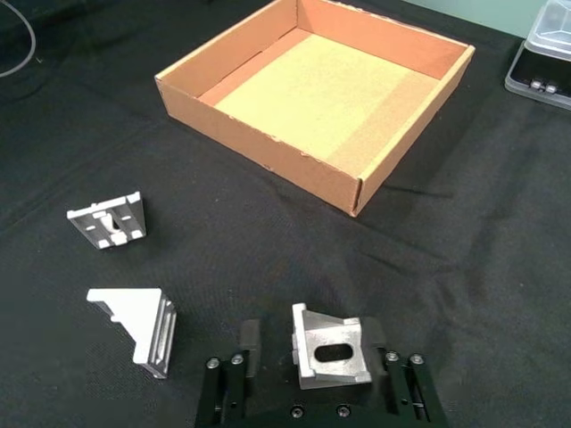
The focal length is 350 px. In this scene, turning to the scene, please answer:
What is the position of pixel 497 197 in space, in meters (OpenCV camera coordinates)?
(0.163, -0.013, 0.267)

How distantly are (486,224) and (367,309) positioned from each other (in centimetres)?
11.4

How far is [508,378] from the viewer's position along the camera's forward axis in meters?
0.194

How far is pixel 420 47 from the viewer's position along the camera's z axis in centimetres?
34.0

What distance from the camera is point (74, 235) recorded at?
251 mm

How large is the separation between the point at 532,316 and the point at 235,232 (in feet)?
0.649

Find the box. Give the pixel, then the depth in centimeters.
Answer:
(260, 147), 26.8 centimeters

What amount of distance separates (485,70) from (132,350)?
40.6 centimetres

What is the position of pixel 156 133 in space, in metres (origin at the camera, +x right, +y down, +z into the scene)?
(-0.114, -0.073, 0.312)

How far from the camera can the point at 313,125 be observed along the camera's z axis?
312mm

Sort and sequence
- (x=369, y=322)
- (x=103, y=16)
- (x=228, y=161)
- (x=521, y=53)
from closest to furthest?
1. (x=369, y=322)
2. (x=228, y=161)
3. (x=521, y=53)
4. (x=103, y=16)

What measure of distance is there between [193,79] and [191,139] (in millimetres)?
60

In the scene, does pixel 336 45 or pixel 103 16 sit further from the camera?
pixel 103 16

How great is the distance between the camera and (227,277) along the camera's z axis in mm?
231

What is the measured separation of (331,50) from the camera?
38.1cm

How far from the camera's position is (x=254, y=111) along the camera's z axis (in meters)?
0.324

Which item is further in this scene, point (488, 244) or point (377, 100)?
point (377, 100)

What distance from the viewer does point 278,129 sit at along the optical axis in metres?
0.310
